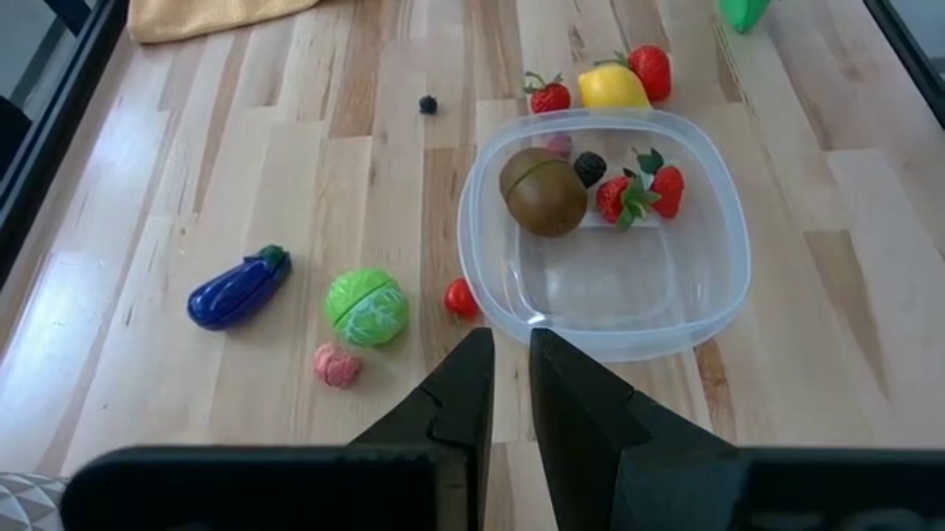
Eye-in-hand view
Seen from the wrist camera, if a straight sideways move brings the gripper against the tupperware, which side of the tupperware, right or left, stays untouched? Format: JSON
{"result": "right"}
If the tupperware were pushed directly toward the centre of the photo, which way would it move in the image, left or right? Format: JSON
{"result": "left"}
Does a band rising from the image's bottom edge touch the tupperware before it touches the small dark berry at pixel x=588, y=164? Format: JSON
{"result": "yes"}
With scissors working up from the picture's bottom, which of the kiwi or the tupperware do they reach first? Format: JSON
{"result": "the tupperware"}
